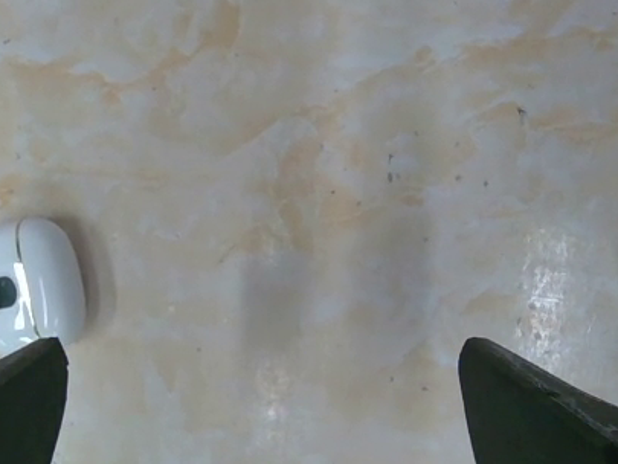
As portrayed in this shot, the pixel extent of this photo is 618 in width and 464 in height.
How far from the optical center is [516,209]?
0.813ft

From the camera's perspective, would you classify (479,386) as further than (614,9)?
No

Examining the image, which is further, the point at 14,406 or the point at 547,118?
the point at 547,118

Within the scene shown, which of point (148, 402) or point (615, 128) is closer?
point (615, 128)

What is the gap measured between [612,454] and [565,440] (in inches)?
0.49

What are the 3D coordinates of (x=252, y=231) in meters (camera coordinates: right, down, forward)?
(-0.022, 0.000, 0.260)

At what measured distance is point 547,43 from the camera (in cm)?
24.6

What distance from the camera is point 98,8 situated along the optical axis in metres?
0.27

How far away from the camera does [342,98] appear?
10.03 inches

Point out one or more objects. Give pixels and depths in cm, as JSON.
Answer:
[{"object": "white charging case", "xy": [26, 286], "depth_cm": 24.5}]

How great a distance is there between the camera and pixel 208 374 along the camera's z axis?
26.3 cm

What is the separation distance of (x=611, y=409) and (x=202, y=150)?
0.19m

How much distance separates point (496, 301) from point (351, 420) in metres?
0.07

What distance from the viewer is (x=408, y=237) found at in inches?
9.95

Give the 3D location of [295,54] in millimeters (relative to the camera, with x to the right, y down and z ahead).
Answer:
(-6, -68, 257)

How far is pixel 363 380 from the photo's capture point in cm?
25.5

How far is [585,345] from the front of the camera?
0.806 ft

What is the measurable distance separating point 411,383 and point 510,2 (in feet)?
0.48
